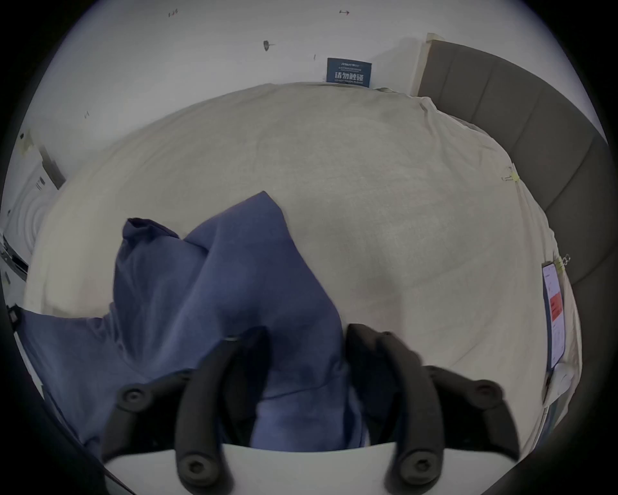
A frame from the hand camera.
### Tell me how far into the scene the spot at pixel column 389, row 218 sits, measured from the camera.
Approx. 5.8 inches.

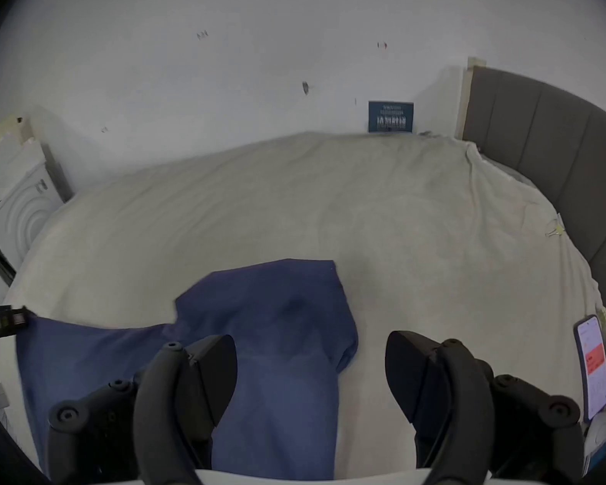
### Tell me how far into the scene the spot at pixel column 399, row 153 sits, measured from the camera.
Approx. 20.6 inches.

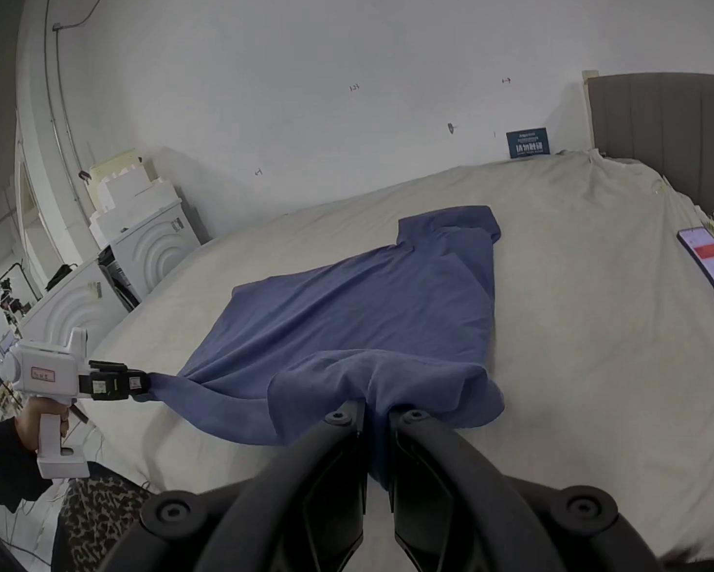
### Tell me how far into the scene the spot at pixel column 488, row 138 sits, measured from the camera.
Approx. 36.7 inches.

